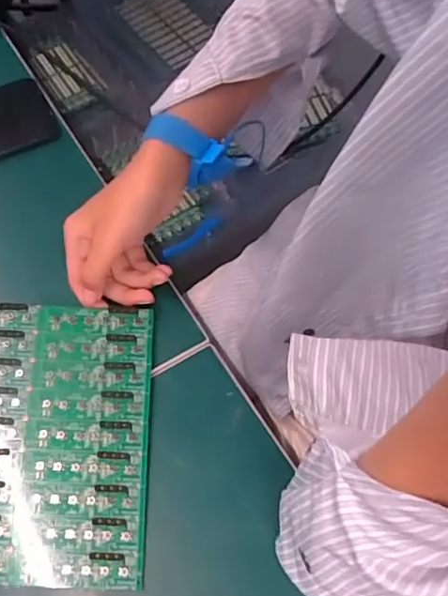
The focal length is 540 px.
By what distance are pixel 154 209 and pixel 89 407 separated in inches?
5.88

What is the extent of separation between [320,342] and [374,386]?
4.1 cm

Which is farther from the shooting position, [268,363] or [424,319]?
[268,363]

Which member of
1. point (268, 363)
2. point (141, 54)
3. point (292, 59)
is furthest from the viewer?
point (141, 54)

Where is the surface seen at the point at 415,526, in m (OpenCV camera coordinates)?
(0.075, 0.092, 0.215)

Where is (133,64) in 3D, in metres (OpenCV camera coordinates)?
(-0.157, -0.382, 0.954)

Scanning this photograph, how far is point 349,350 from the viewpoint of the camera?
1.108 ft

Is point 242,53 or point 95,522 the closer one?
point 95,522

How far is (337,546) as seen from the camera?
243 millimetres

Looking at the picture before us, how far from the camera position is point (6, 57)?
1.679 feet

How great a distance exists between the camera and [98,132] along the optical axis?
2.892ft

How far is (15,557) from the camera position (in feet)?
1.064

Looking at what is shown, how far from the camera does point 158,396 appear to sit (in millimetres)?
388

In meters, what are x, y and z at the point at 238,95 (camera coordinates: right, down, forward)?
(0.007, -0.137, 0.401)

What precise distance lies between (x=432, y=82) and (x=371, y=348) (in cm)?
13.9

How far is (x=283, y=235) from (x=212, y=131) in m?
0.178

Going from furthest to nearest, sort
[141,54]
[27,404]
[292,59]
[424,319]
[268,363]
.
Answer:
1. [141,54]
2. [268,363]
3. [292,59]
4. [27,404]
5. [424,319]

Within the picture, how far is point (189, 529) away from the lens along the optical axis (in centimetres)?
35.2

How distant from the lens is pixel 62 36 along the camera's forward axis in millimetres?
946

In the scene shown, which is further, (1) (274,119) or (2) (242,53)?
(1) (274,119)

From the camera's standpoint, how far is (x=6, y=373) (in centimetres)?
37.7

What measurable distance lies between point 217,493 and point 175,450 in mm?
41

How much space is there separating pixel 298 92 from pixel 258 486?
0.304 metres
